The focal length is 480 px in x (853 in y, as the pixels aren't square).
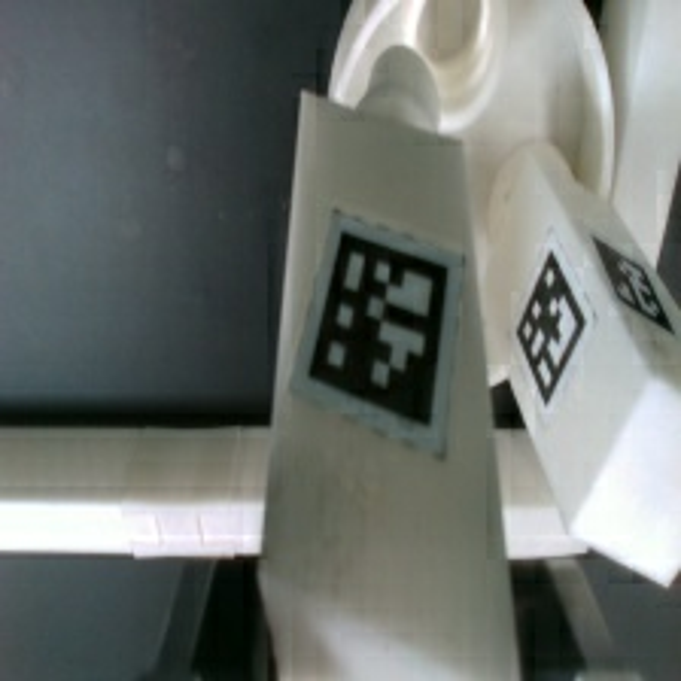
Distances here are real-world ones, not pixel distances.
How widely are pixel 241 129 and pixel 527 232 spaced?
113 mm

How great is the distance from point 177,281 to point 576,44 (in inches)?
6.77

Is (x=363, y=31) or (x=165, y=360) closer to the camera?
(x=363, y=31)

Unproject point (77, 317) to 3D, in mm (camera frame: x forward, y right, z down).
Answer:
(231, -128, -5)

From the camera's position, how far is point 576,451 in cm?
13.9

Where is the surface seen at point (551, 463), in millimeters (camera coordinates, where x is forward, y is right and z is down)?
(147, 63, 22)

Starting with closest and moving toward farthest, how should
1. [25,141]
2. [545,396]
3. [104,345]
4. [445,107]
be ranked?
1. [545,396]
2. [445,107]
3. [25,141]
4. [104,345]

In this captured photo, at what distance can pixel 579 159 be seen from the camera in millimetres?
181

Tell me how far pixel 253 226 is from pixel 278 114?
0.105 ft

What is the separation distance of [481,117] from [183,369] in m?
0.154

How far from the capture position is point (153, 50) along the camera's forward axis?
0.187 meters

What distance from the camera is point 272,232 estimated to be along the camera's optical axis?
21.2 cm

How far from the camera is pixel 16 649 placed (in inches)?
12.66

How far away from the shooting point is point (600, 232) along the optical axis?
6.01 inches

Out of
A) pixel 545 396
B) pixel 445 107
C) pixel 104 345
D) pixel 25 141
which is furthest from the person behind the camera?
pixel 104 345

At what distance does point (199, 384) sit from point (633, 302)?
18.8 cm

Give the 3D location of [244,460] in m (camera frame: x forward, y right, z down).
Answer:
(0.238, -0.050, 0.035)

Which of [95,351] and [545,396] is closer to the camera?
[545,396]

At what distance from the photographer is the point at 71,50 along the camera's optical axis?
188mm

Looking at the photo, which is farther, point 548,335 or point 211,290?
point 211,290

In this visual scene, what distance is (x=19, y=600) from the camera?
0.995 ft

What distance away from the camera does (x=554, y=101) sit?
0.178 m

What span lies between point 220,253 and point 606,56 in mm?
160
